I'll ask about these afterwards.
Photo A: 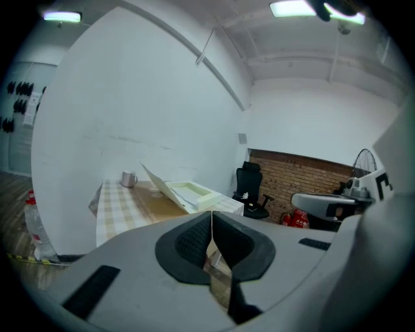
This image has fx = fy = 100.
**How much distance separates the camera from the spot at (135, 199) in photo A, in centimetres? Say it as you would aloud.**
Forty-one centimetres

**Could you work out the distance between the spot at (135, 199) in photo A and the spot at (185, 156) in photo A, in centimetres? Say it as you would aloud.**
Sixty centimetres

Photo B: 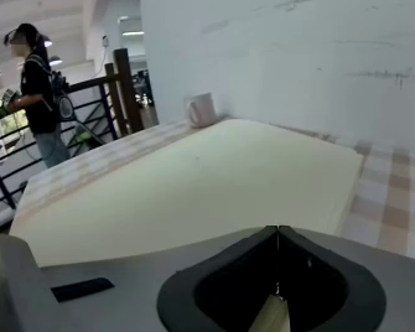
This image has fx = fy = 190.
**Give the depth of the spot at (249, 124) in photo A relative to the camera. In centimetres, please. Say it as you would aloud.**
One hundred seventy-five centimetres

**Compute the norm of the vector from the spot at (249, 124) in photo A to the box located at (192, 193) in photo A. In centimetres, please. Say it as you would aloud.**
One hundred seventy-three centimetres

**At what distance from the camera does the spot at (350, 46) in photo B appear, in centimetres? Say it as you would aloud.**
Twenty-two centimetres

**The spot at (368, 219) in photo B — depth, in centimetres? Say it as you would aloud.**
Fifteen centimetres

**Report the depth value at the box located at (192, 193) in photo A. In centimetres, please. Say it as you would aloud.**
Sixty-eight centimetres

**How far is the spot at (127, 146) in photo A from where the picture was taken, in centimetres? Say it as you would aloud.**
Fifty-five centimetres

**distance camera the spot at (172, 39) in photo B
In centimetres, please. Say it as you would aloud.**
Seventy-two centimetres

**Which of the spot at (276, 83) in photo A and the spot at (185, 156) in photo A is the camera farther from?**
The spot at (276, 83) in photo A

